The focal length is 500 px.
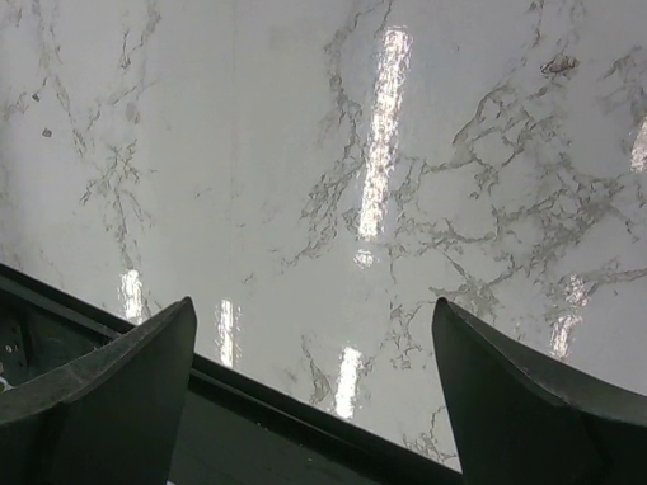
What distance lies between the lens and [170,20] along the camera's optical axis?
278 mm

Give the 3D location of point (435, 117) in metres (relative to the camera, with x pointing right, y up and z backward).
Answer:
(0.052, 0.058, -0.229)

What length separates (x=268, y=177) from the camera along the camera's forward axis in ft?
0.931

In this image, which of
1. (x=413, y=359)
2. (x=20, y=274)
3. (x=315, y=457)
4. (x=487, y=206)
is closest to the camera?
(x=487, y=206)

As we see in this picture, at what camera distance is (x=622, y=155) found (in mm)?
200

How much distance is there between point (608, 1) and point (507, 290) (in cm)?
12.7

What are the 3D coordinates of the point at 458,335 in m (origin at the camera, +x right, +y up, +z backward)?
(0.034, -0.023, -0.124)

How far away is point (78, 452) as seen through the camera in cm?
7.7

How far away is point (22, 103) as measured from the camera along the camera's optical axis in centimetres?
36.2

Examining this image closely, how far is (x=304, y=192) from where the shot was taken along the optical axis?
276 millimetres

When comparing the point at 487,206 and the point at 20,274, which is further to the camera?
the point at 20,274

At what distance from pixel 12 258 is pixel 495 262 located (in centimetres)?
41.7

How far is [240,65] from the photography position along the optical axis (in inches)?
10.51

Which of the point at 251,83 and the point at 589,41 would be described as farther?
the point at 251,83

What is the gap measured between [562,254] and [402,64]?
0.371 ft

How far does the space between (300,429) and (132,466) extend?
262 millimetres

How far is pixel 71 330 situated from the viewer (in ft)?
1.421

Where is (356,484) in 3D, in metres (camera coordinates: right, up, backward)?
(0.022, -0.163, -0.333)

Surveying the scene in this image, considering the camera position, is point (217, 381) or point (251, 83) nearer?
point (251, 83)

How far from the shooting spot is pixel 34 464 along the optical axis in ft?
0.216

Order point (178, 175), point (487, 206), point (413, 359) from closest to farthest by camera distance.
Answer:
point (487, 206) < point (413, 359) < point (178, 175)

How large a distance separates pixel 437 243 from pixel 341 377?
0.113 metres

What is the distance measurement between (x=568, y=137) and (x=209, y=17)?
191 millimetres
